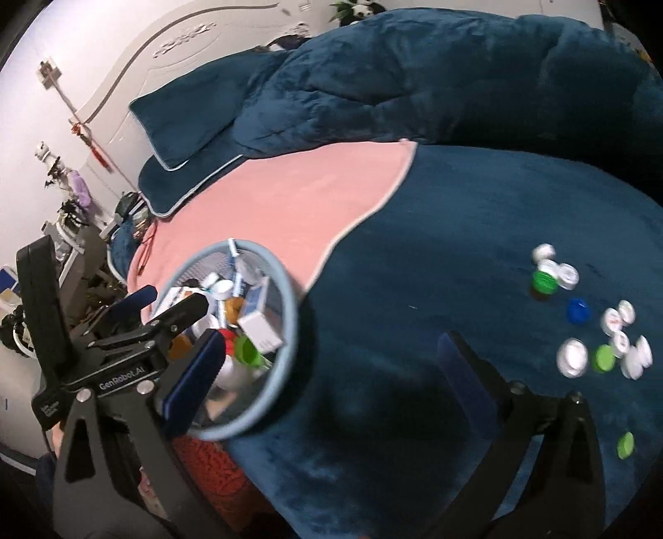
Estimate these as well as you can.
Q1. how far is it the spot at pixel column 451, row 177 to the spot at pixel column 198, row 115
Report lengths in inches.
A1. 28.0in

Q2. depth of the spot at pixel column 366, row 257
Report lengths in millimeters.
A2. 306mm

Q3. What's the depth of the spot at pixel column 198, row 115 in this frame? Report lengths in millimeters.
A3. 596mm

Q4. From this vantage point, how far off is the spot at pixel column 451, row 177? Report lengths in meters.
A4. 0.340m

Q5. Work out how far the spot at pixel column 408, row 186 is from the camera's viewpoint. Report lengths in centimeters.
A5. 36.0cm

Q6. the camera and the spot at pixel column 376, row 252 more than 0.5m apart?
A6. nope

